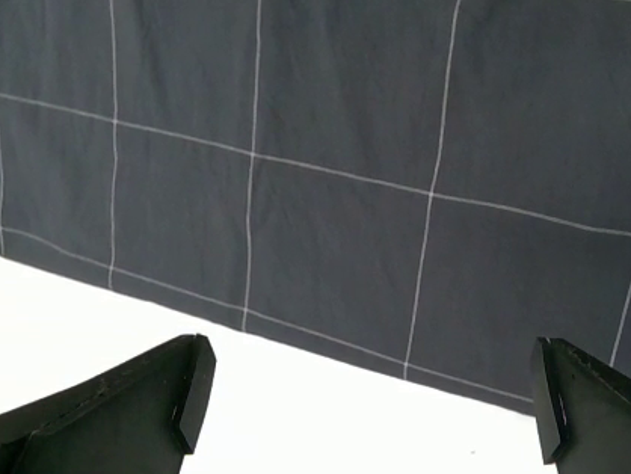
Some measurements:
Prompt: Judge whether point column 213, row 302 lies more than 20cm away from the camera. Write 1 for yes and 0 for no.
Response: 1

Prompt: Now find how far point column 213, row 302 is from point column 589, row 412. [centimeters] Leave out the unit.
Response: 27.1

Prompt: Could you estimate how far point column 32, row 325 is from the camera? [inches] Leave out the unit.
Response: 17.8

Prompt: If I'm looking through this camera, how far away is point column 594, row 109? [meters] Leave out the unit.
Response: 0.229

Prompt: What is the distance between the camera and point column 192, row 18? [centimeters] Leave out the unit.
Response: 31.3

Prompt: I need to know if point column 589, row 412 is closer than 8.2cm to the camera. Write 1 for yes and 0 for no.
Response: 0

